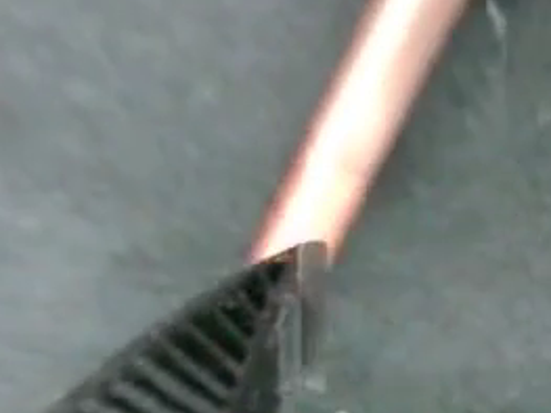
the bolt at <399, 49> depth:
5.0 in
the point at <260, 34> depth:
5.3 in
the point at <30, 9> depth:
5.3 in
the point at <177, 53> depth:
5.4 in
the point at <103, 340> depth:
6.4 in
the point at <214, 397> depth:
4.1 in
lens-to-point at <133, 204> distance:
5.9 in
